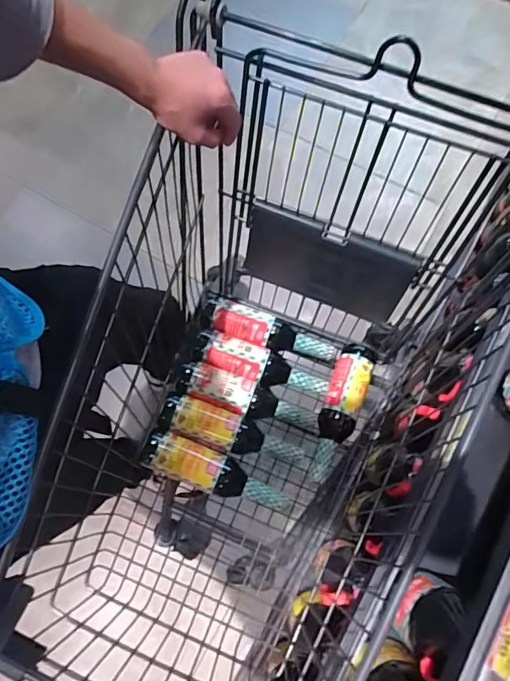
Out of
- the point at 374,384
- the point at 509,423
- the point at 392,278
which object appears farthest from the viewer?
the point at 374,384

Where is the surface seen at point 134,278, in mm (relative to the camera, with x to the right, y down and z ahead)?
(-151, -77, 563)

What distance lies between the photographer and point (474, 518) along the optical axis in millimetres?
703

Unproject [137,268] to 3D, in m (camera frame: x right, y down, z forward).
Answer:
(-0.146, -0.089, 0.562)

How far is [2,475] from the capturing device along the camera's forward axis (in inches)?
15.82

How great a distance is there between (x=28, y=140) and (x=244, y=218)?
1.282 metres

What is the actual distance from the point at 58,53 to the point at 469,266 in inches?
21.63

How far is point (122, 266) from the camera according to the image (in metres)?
0.516

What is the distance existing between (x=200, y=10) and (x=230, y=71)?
2.74 inches

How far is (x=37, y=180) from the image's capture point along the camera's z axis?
164.0cm

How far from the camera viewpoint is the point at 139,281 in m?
0.578

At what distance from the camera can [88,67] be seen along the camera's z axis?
0.426m

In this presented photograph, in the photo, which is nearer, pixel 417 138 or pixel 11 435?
pixel 11 435

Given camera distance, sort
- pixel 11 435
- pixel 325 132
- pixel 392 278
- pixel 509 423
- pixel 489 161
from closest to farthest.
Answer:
pixel 11 435 → pixel 489 161 → pixel 325 132 → pixel 392 278 → pixel 509 423

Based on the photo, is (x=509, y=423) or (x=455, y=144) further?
(x=509, y=423)

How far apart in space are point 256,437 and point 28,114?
1.456m

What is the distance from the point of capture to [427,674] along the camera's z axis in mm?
527

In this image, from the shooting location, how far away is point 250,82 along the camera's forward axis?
1.815 feet

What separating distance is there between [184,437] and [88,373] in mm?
306

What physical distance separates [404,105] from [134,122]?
44.95 inches

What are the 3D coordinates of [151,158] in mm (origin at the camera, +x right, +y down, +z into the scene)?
(-117, -204, 507)

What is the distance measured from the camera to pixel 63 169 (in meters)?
1.601

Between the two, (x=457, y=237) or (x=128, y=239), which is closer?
(x=128, y=239)
